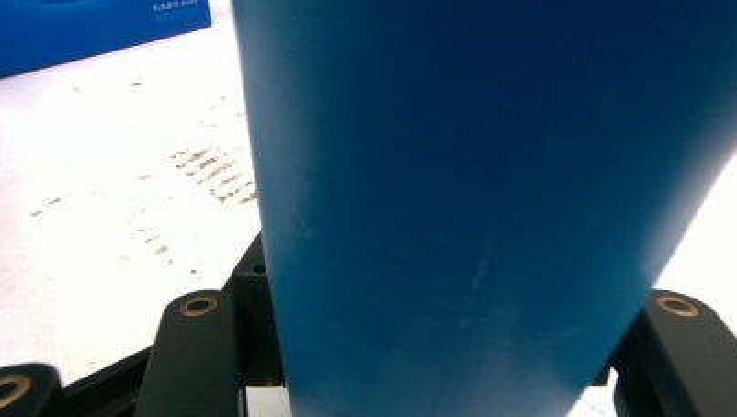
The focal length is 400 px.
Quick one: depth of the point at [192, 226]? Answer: approx. 205 mm
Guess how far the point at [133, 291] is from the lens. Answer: approx. 174 mm
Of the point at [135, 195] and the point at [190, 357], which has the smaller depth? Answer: the point at [190, 357]
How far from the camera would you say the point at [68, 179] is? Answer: approx. 229 mm
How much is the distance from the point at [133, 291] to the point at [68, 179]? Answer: approx. 103 mm
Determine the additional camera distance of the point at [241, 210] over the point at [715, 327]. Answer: approx. 149 mm
